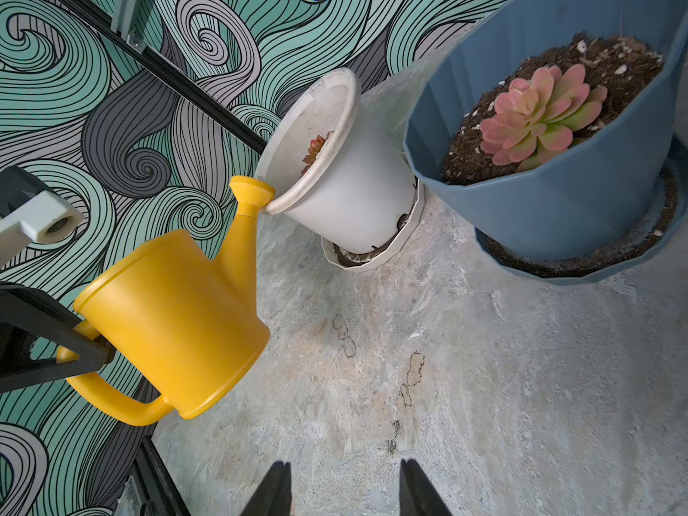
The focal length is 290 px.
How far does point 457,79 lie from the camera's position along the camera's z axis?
0.212 metres

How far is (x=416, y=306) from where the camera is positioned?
0.286 metres

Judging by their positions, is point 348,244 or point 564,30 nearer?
point 564,30

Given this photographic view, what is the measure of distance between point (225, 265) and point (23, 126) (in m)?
0.580

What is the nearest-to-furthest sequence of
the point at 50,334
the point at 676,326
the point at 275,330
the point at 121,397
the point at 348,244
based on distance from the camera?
the point at 676,326, the point at 50,334, the point at 121,397, the point at 348,244, the point at 275,330

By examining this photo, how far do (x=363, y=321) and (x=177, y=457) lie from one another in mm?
478

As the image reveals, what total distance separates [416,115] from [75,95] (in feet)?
2.329

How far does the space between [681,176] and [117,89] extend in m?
0.856

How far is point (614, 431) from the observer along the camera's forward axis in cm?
17.6

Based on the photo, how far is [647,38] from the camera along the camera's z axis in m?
0.145

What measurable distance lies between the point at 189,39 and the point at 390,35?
0.427 metres

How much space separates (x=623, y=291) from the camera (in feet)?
0.621

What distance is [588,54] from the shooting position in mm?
165

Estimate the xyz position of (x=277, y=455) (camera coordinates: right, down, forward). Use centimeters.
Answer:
(-8.3, 22.7, 35.9)

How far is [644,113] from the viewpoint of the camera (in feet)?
0.389

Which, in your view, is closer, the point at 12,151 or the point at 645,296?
the point at 645,296

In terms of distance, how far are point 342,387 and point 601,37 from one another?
32.9 centimetres

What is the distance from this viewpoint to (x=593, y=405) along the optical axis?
185mm

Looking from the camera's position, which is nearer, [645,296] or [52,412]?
[645,296]

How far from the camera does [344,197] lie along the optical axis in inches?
10.96

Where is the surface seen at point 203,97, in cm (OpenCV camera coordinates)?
(-34.1, -36.2, 69.0)

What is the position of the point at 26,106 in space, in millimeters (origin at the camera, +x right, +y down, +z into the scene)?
(-580, -257, 515)

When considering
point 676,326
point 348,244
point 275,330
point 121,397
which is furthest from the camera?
point 275,330
